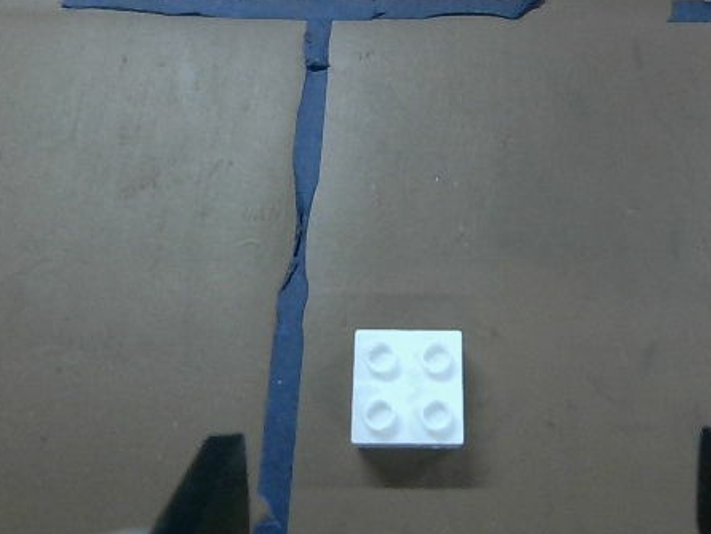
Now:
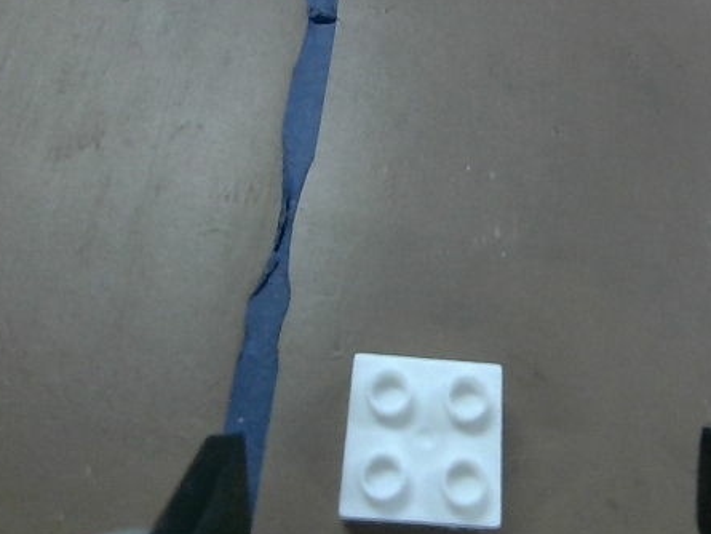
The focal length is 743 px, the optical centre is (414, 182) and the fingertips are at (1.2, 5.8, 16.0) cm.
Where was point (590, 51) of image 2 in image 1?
[530, 75]
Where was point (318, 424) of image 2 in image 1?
[335, 380]
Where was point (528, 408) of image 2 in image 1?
[487, 359]
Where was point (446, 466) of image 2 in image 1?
[423, 405]
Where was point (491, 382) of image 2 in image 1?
[454, 344]
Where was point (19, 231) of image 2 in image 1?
[105, 255]
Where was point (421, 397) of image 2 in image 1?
[403, 358]
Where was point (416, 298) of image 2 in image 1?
[401, 283]
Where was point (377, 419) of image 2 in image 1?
[374, 376]
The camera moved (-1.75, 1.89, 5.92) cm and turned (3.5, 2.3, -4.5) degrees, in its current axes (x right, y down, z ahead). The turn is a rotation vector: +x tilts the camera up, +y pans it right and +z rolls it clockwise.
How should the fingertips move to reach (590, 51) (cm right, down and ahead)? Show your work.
In image 1: (530, 75)
Lens distortion: small
Corrected for the turn = (530, 75) rotated by (-3.5, -2.3, 4.5) degrees = (505, 130)
Shift in x = 505 - 590 = -85 px
Pixels from centre = 505 - 414 = 91 px
Depth = (focal length · move right - pixels from centre · move ahead) / shift = (743 · (-1.75) - 91 · 5.92) / (-85) = (-1300.25 - 538.72) / (-85) = -1838.97 / (-85) = 21.6 cm
Right of the camera = (x - centre x) · depth / focal length = (590 - 414) · 21.6 / 743 = 5.1 cm
Down from the camera = (y - centre y) · depth / focal length = (51 - 182) · 21.6 / 743 = -3.8 cm
From the fingertips = (right, down, depth) - fingertips = (5.1, -3.8, 21.6) - (1.2, 5.8, 16.0) = (3.9, -9.6, 5.6) cm
If I closed now, would that point be between the fingertips? no
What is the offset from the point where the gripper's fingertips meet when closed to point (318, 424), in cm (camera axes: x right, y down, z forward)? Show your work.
In image 1: (335, 380)
Lens distortion: small
Corrected for the turn = (335, 380) rotated by (-3.5, -2.3, 4.5) degrees = (285, 422)
Shift in x = 285 - 318 = -33 px
Pixels from centre = 285 - 414 = -129 px
Depth = (focal length · move right - pixels from centre · move ahead) / shift = (743 · (-1.75) - (-129) · 5.92) / (-33) = (-1300.25 - (-763.68)) / (-33) = -536.57 / (-33) = 16.3 cm
Right of the camera = (x - centre x) · depth / focal length = (318 - 414) · 16.3 / 743 = -2.1 cm
Down from the camera = (y - centre y) · depth / focal length = (424 - 182) · 16.3 / 743 = 5.3 cm
From the fingertips = (right, down, depth) - fingertips = (-2.1, 5.3, 16.3) - (1.2, 5.8, 16.0) = (-3.3, -0.5, 0.3) cm
If I closed now, would that point be between the fingertips? maybe
